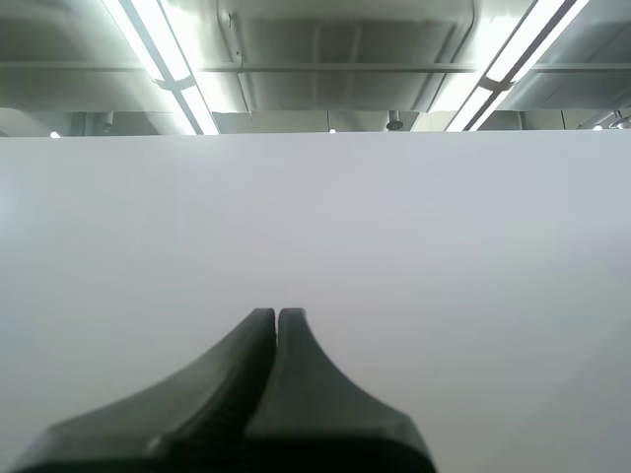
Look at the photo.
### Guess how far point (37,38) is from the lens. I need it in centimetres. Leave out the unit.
206.4

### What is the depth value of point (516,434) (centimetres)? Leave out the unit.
53.6

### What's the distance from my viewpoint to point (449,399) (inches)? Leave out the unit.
21.5

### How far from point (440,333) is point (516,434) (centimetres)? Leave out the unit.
17.2

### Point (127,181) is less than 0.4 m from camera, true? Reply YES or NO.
NO

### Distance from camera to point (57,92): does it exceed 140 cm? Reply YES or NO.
YES

